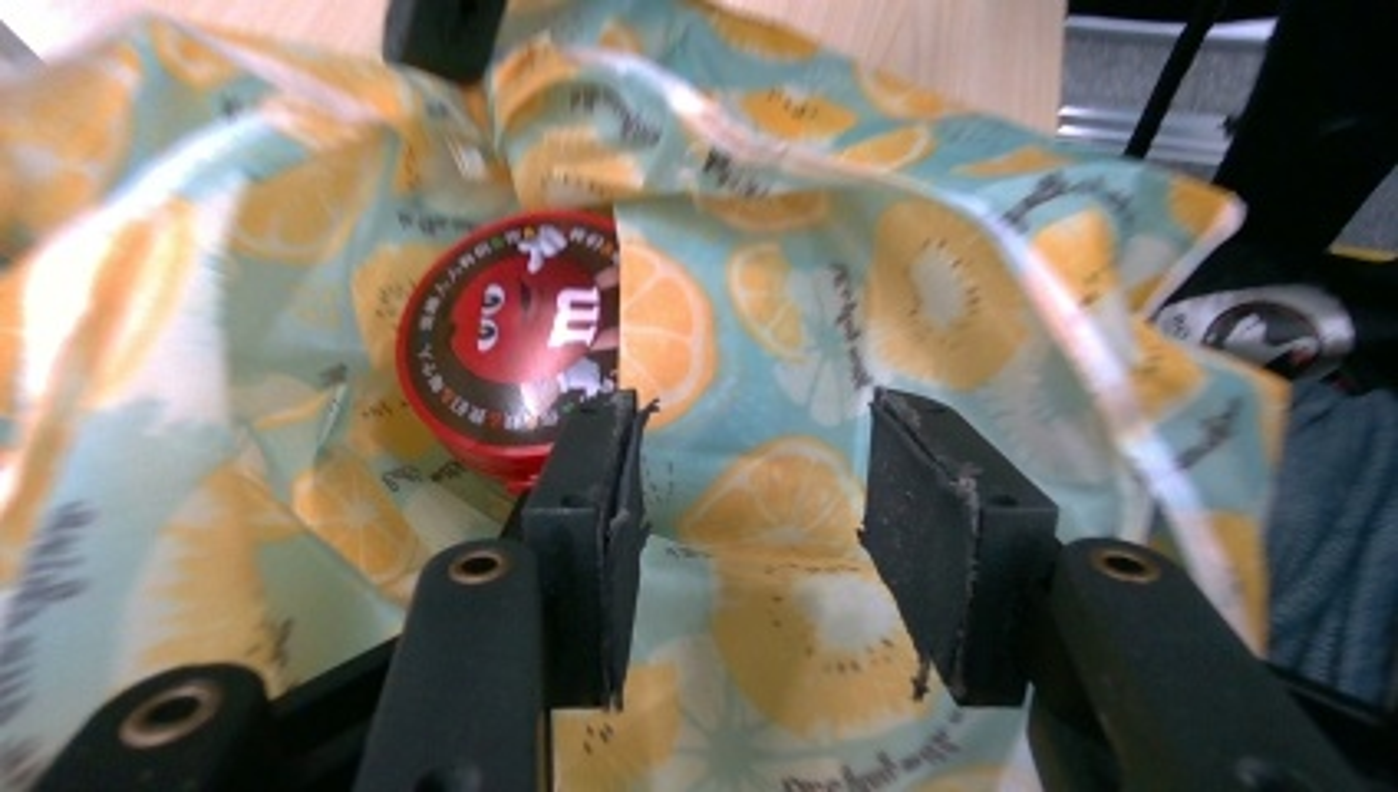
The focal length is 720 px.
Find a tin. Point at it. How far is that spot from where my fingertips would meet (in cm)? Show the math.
Where the fingertips would meet: at (760, 444), depth ~ 11.4 cm
Tin: at (496, 338), depth ~ 15.7 cm
Ahead = object depth - fingertip depth = 15.7 - 11.4 = 4.3 cm
Right of the fingertips ~ -5.4 cm
Down from the fingertips ~ -2.0 cm
Straight-line distance = sqrt(ahead**2 + right**2 + down**2) = sqrt(4.3**2 + (-5.4)**2 + (-2.0)**2) = 7.2 cm
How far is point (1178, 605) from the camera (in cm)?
6.3
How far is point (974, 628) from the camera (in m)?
0.076
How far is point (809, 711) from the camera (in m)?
0.145
